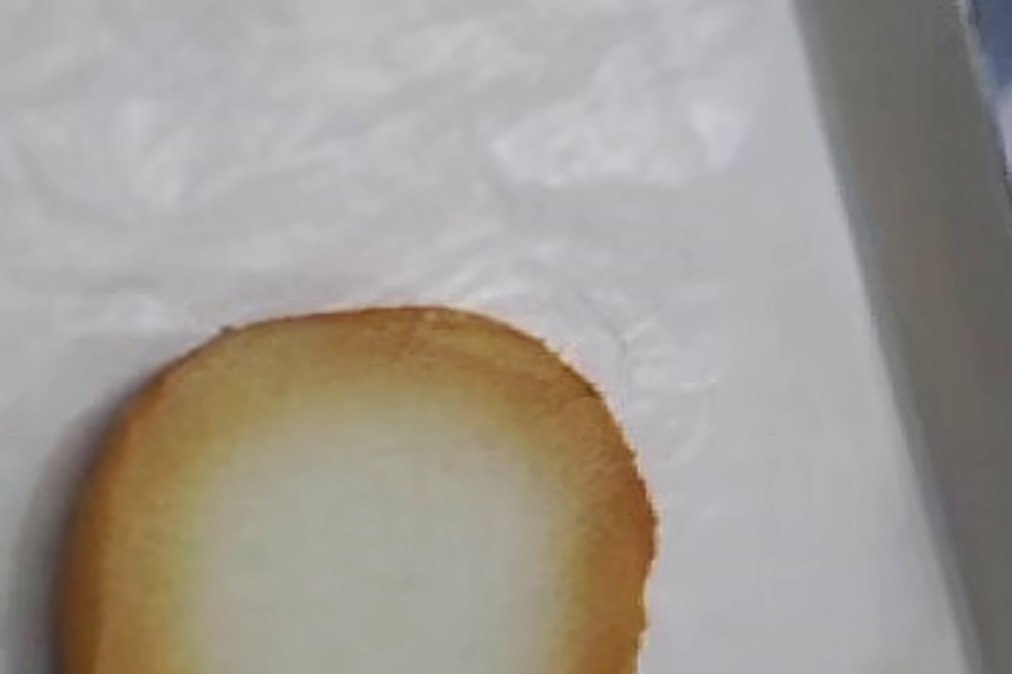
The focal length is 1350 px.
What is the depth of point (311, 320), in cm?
20.8
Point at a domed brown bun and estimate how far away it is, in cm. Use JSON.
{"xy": [364, 536], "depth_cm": 21.5}
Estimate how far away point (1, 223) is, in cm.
19.8
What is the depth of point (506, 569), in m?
0.224
